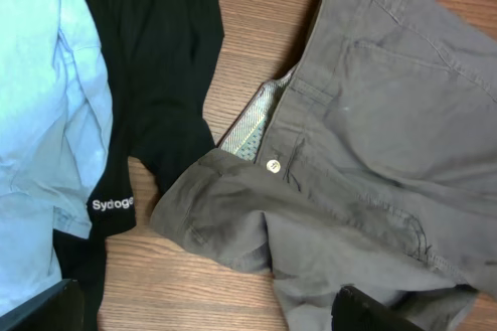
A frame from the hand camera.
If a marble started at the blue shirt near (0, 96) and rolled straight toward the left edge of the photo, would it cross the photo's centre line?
No
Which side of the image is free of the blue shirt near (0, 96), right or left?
Right
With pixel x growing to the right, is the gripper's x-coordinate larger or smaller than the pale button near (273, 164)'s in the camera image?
Smaller
